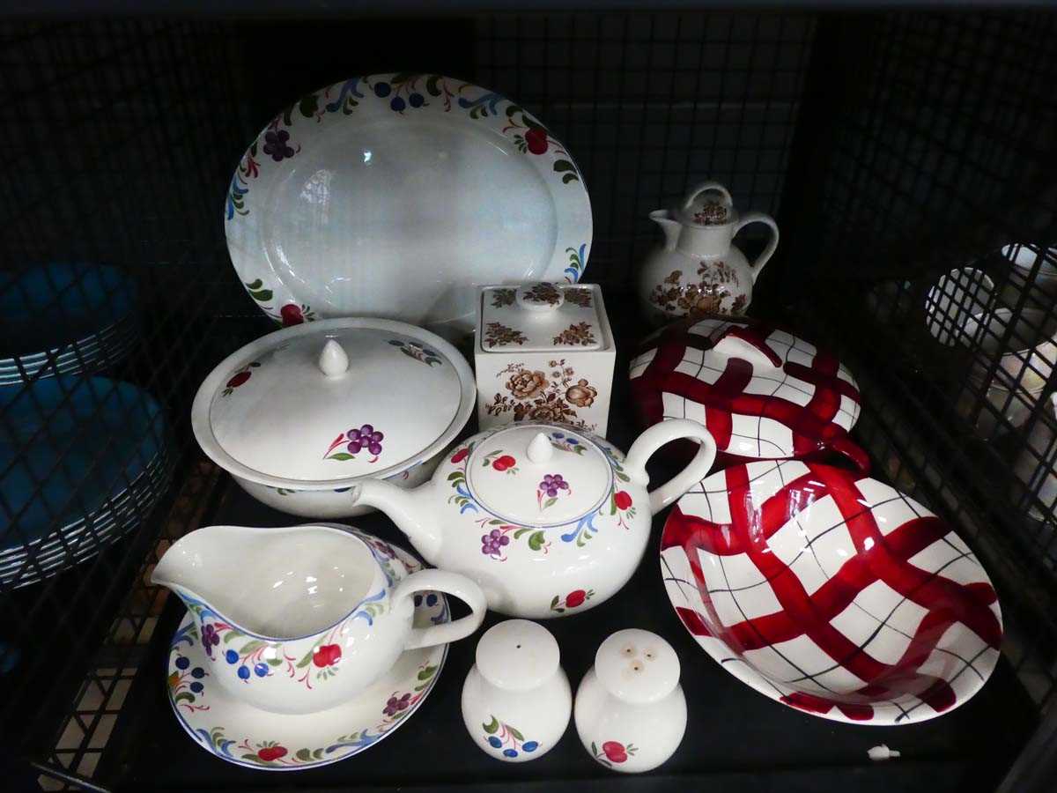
What distance separates the oval serving platter @ (402, 203) from the red tartan serving dish @ (831, 593)?
=> 468 mm
What is the true 3D distance from the gravy boat @ (303, 611) to the square tea caddy @ (543, 355)?
=> 247 mm
Pixel (842, 569) — depth?
=> 814 mm
How far off is pixel (732, 304) from pixel (842, 569)?
=> 291 mm
Does the red tartan serving dish @ (831, 593) or the oval serving platter @ (402, 203) sit farther from the camera?
=> The oval serving platter
Any idea how far pixel (449, 97) is from pixel (535, 532)?
=> 392 mm
Which object, the gravy boat or pixel (732, 304), has more distance to the camera?
=> Pixel (732, 304)
